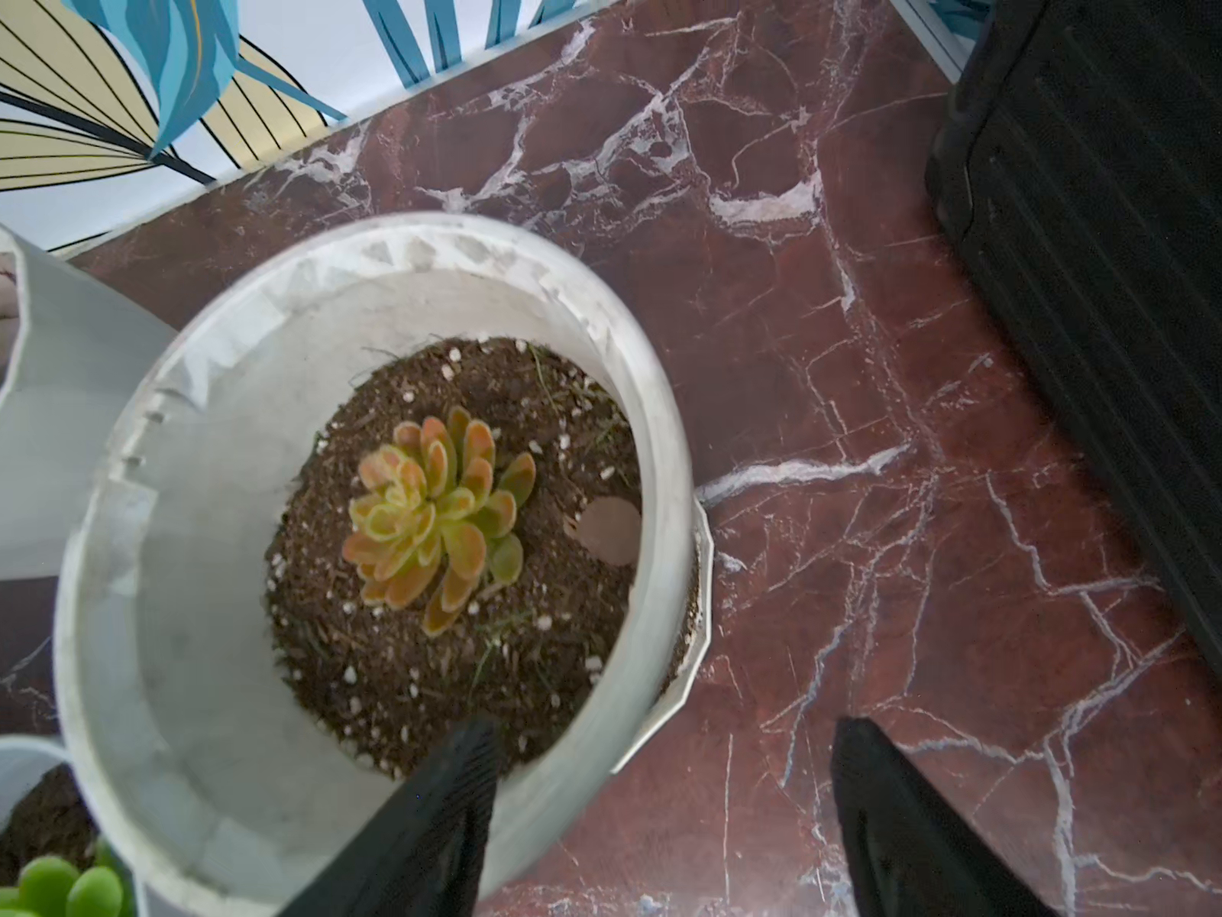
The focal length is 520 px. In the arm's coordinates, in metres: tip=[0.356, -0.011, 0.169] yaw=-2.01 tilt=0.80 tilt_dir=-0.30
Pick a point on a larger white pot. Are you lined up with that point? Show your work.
Larger white pot: pixel (177, 556)
Going straight down, the gripper lands at: (709, 681)
Offset right in the picture ≈ -0.151 m
Offset up in the picture ≈ 0.039 m
Picture right, in the arm's axes = (cos(yaw), sin(yaw)) = (cos(-2.01), sin(-2.01)) = (-0.425, -0.905)
Picture up, in the arm's axes = (-sin(yaw), cos(yaw)) = (0.905, -0.425)
Move = offset right × picture right + offset up × picture up = -0.151 × (-0.425, -0.905) + 0.039 × (0.905, -0.425) = (0.099, 0.120) m
Target = tip + move = (0.356, -0.011) + (0.099, 0.120) = (0.455, 0.109) m
Length of the move = √(0.099² + 0.120²) = 0.156 m
Lined up (within 0.02 m)? 0.156 ≥ 0.02, so no
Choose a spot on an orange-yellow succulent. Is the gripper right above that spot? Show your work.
Orange-yellow succulent: pixel (436, 523)
Going straight down, the gripper lands at: (709, 681)
Offset right in the picture ≈ -0.074 m
Offset up in the picture ≈ 0.048 m
Picture right, in the arm's axes = (cos(yaw), sin(yaw)) = (cos(-2.01), sin(-2.01)) = (-0.425, -0.905)
Picture up, in the arm's axes = (-sin(yaw), cos(yaw)) = (0.905, -0.425)
Move = offset right × picture right + offset up × picture up = -0.074 × (-0.425, -0.905) + 0.048 × (0.905, -0.425) = (0.075, 0.047) m
Target = tip + move = (0.356, -0.011) + (0.075, 0.047) = (0.431, 0.036) m
Length of the move = √(0.075² + 0.047²) = 0.089 m
Lined up (within 0.02 m)? 0.089 ≥ 0.02, so no
